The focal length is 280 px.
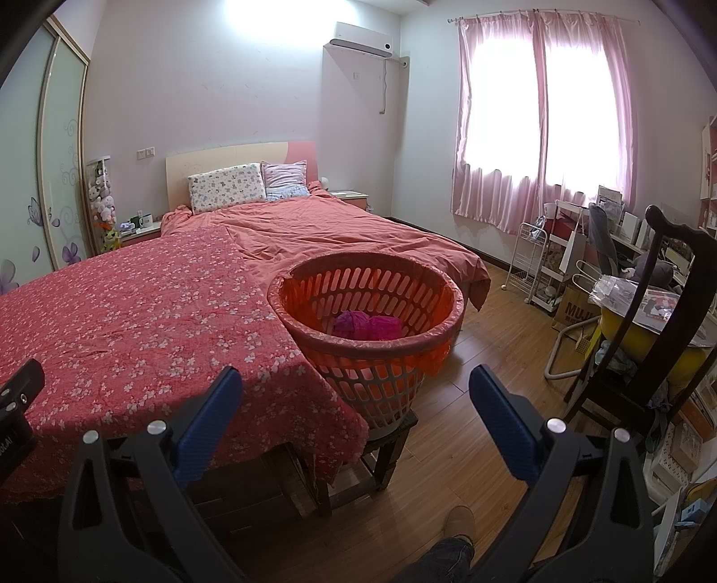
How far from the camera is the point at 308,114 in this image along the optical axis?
2406 mm

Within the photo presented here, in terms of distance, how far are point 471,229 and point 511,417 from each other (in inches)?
112.51

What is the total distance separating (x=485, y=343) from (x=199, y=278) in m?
1.456

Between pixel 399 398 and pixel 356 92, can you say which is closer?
pixel 399 398

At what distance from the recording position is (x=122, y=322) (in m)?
0.262

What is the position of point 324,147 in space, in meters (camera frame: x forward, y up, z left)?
(2.680, 1.587, 0.351)

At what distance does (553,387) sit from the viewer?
1076 millimetres

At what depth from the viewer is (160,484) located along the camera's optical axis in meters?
0.042

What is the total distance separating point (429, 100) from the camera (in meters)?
2.484

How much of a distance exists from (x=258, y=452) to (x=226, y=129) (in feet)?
8.914

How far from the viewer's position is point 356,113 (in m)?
2.681

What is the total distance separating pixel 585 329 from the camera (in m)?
1.343

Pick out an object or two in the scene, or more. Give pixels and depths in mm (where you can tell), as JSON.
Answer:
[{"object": "orange slotted basket", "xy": [372, 314], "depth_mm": 562}, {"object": "white wire rack", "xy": [533, 264]}, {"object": "dark wooden chair", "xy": [667, 340]}, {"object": "salmon cover", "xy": [341, 228], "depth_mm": 1574}]

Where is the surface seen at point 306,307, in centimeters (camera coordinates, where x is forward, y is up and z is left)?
(48.4, -2.4, 9.0)

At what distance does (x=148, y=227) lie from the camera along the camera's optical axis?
181.9cm

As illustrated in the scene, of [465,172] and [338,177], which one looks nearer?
[465,172]

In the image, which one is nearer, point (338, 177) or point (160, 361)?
point (160, 361)

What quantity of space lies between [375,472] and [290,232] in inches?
49.13
